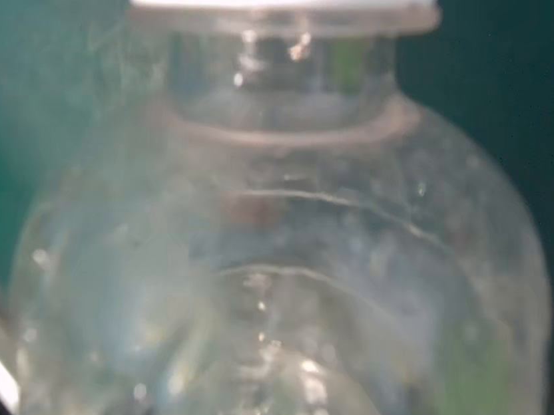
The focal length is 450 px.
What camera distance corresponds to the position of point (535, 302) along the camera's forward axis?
11.8cm

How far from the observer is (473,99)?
4.01 inches

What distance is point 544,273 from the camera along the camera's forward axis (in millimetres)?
115

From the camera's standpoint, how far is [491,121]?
10.3 centimetres

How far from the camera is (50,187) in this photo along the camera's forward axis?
4.92 inches

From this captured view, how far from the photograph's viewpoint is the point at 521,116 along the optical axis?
10.2 centimetres

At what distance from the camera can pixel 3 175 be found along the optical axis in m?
0.13
